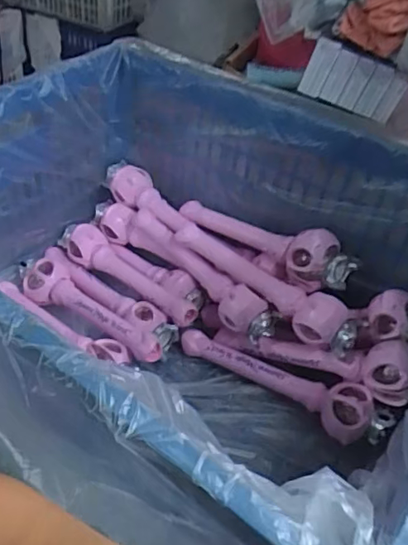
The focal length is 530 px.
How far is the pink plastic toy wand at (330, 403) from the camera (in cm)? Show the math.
Edge pixels: (185, 352), (377, 417)
Actual size ≈ 34.4 cm
Size in the image = sqrt((377 - 185)^2 + (417 - 352)^2) = 203 px
Distance = focal length * actual size / size in the image = 530 * 34.4 / 203 = 89.8 cm
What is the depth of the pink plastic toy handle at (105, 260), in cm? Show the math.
Edge pixels: (65, 230), (196, 318)
Actual size ≈ 31.2 cm
Size in the image = sqrt((196 - 65)^2 + (318 - 230)^2) = 158 px
Distance = focal length * actual size / size in the image = 530 * 31.2 / 158 = 104.7 cm
